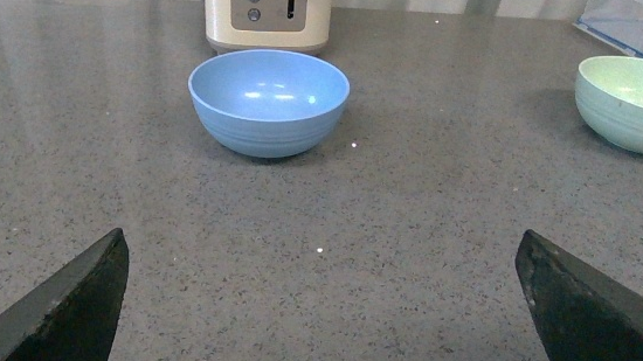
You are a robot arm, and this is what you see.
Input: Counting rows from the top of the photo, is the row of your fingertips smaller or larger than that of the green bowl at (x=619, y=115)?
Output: larger
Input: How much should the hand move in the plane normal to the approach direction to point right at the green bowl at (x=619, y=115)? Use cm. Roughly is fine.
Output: 29 centimetres right and 10 centimetres down
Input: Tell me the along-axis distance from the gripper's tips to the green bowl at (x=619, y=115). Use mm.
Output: 280 millimetres
